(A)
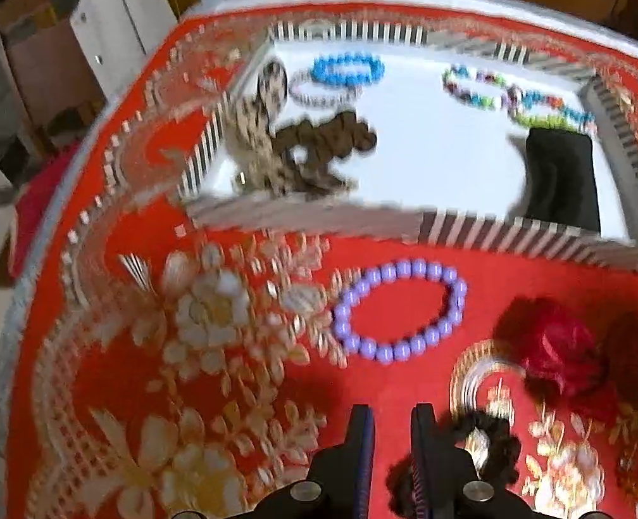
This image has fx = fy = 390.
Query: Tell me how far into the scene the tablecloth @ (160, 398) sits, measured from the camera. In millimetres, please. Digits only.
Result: 200
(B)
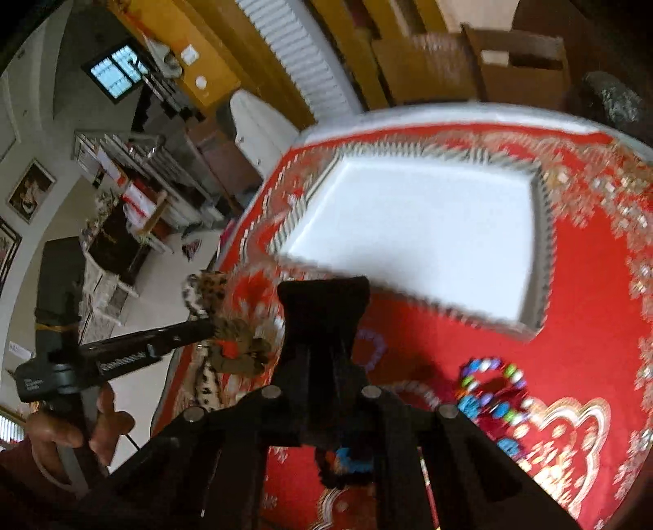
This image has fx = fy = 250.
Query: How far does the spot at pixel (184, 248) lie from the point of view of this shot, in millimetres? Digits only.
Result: 2233
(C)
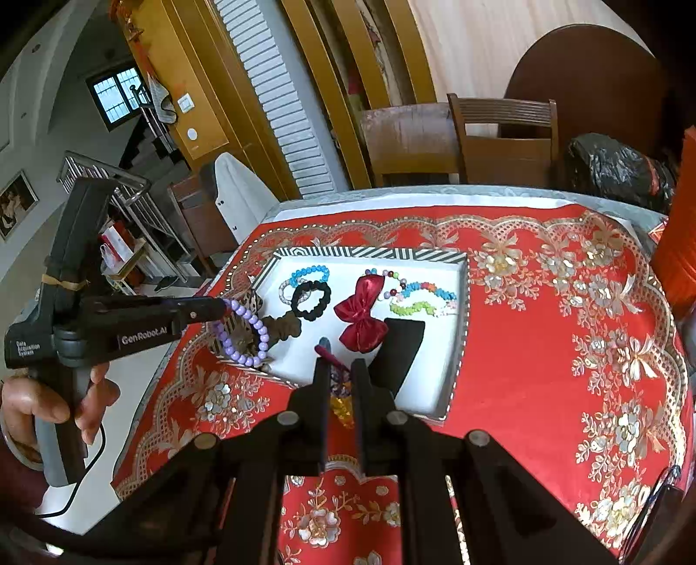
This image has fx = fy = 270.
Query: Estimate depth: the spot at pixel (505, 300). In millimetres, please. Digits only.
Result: 305
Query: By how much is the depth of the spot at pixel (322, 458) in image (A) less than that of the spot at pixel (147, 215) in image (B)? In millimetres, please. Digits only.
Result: 1958
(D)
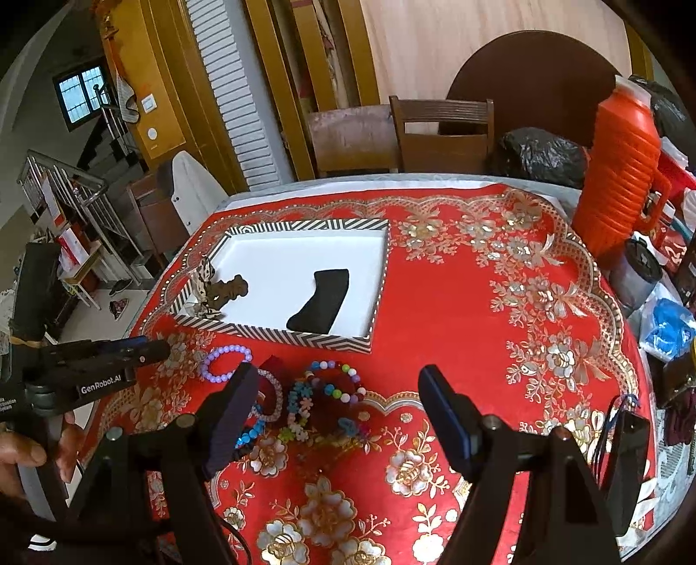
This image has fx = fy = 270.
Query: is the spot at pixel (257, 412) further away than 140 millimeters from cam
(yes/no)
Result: yes
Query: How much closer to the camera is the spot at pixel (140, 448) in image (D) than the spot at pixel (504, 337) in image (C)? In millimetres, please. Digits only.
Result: 217
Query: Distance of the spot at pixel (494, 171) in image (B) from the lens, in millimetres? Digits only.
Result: 248
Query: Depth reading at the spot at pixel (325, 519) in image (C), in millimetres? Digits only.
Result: 201
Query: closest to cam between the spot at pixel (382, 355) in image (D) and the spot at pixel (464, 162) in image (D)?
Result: spot at pixel (382, 355) in image (D)
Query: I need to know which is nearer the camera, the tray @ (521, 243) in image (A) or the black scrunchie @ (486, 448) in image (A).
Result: black scrunchie
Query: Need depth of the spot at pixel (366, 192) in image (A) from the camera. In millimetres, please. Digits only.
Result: 257
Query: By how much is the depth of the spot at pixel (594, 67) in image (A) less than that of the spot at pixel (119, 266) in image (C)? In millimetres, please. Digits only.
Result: 1556
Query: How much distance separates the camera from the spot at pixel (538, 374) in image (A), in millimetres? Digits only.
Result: 170
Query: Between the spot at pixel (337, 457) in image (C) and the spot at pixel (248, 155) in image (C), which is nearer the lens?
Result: spot at pixel (337, 457) in image (C)
